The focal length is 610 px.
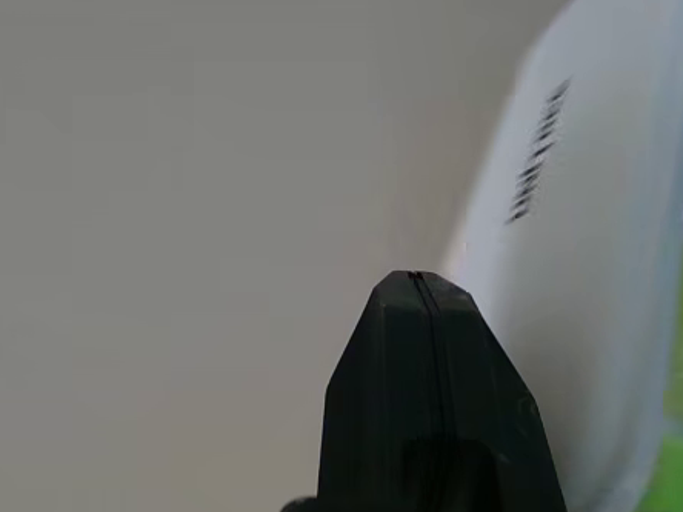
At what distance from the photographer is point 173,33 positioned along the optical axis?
0.339 m

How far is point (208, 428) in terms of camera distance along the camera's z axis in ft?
0.633

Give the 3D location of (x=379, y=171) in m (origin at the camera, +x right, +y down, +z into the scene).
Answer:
(0.016, -0.035, 0.251)

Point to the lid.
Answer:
(599,205)

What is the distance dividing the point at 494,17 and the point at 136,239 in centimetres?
20.3

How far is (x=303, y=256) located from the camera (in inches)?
9.03

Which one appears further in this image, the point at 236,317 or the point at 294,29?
the point at 294,29

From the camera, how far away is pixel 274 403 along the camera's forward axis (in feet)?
0.637

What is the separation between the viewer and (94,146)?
11.37 inches

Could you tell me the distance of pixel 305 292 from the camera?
219mm

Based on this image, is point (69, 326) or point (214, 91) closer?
point (69, 326)

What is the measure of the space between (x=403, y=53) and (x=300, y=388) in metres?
0.180

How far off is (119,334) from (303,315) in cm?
6.8

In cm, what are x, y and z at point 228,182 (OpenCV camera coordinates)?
(-4.7, -3.1, 26.0)

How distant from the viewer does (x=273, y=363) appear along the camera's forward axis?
0.203m

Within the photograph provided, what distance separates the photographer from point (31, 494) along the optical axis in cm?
19.0

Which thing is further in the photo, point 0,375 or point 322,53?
point 322,53

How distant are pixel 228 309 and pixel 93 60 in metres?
0.194
